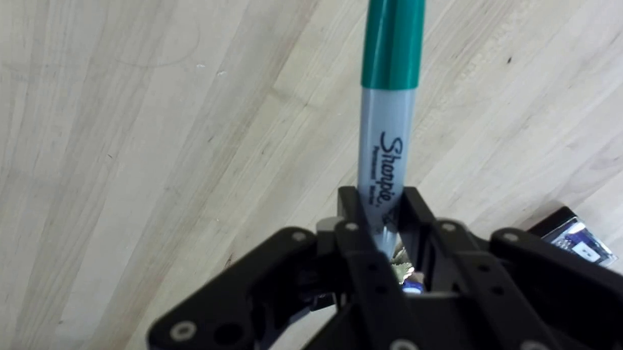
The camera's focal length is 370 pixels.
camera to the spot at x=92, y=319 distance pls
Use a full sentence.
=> The spot at x=92, y=319 is at a depth of 46.2 cm.
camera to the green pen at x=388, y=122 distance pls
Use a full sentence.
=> The green pen at x=388, y=122 is at a depth of 14.2 cm.
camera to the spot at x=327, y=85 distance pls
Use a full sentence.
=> The spot at x=327, y=85 is at a depth of 29.7 cm.
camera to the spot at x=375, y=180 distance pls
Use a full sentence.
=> The spot at x=375, y=180 is at a depth of 15.3 cm.
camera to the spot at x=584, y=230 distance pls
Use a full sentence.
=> The spot at x=584, y=230 is at a depth of 38.8 cm.
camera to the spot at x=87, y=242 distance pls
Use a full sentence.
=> The spot at x=87, y=242 is at a depth of 38.4 cm.
